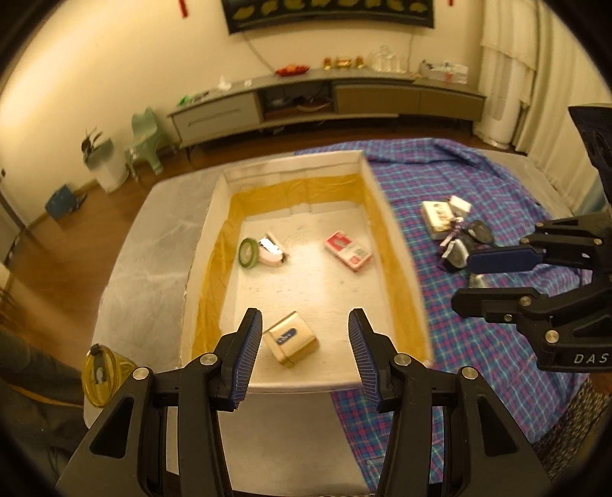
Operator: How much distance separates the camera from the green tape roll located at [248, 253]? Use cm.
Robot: 36.2 centimeters
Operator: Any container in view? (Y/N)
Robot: Y
